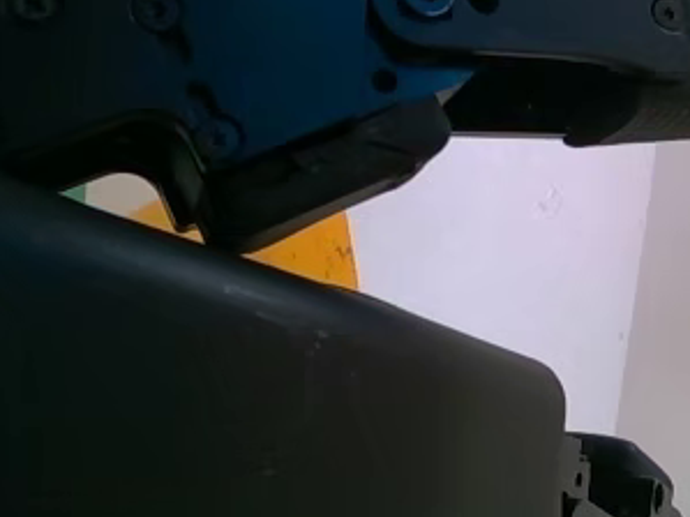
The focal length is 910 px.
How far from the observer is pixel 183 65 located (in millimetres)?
81

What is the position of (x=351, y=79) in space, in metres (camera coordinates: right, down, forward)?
(0.001, -0.017, 0.085)

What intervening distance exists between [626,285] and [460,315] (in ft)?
1.00

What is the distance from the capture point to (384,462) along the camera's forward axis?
0.253ft

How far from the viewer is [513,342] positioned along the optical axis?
468 millimetres

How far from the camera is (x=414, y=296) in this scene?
1.213 ft

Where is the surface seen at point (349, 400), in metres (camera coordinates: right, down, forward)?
(0.001, 0.011, 0.075)

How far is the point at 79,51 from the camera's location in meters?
0.08

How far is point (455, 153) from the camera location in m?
0.40

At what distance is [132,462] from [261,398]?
0.033 ft

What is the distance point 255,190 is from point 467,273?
334 mm

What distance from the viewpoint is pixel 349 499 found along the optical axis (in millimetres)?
74

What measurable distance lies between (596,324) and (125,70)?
55.8cm

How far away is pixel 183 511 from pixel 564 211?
1.617 ft

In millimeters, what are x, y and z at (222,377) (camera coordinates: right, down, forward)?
(-8, 8, 67)

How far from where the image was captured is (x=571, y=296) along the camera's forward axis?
552 mm

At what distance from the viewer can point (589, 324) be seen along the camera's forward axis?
59.1cm
